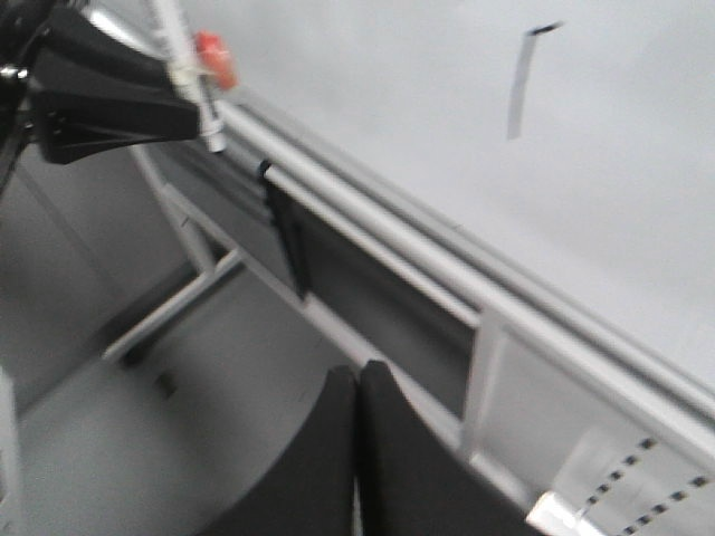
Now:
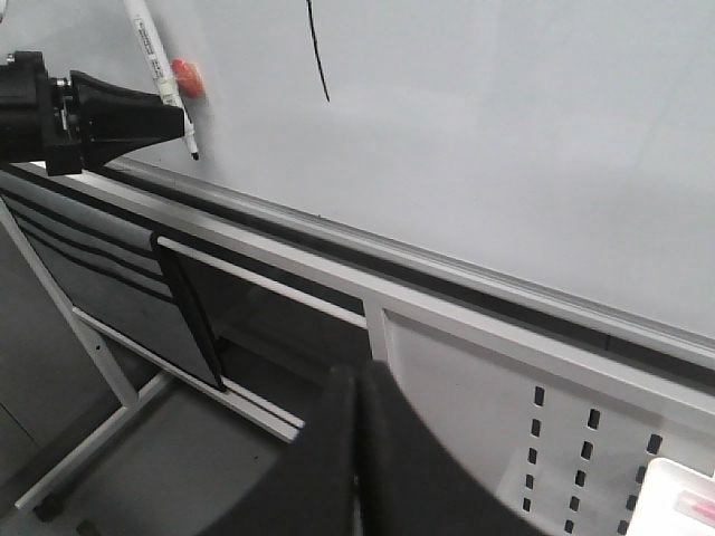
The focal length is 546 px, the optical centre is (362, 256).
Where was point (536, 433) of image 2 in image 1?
[629, 464]
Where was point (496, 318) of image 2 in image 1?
[627, 371]
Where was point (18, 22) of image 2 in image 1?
out of view
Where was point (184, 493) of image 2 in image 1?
[250, 363]
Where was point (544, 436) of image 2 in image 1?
[637, 469]
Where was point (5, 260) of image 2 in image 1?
hidden
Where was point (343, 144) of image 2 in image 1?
[510, 179]
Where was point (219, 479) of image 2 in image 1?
[282, 357]
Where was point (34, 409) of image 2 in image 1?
[123, 269]
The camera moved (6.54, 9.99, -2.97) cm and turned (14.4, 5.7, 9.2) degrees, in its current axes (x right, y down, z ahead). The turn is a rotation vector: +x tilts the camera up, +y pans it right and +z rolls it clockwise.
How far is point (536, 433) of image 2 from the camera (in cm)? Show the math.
Match in image 1: (629, 464)
Lens distortion: small
With the camera's turn undone = (629, 464) rotated by (-14.4, -5.7, -9.2) degrees = (636, 578)
Parallax in y = 578 - 433 = 145 px
Pixels from centre = 578 - 256 = 322 px
Depth = (focal length × move down - pixels from centre × move ahead) / parallax = (546 × 9.99 - 322 × (-2.97)) / 145 = (5454.54 - (-956.34)) / 145 = 6410.88 / 145 = 44.2 cm
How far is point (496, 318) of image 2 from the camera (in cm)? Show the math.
Match in image 1: (627, 371)
Lens distortion: small
With the camera's turn undone = (627, 371) rotated by (-14.4, -5.7, -9.2) degrees = (607, 473)
Parallax in y = 473 - 318 = 155 px
Pixels from centre = 473 - 256 = 217 px
Depth = (focal length × move down - pixels from centre × move ahead) / parallax = (546 × 9.99 - 217 × (-2.97)) / 155 = (5454.54 - (-644.49)) / 155 = 6099.03 / 155 = 39.3 cm
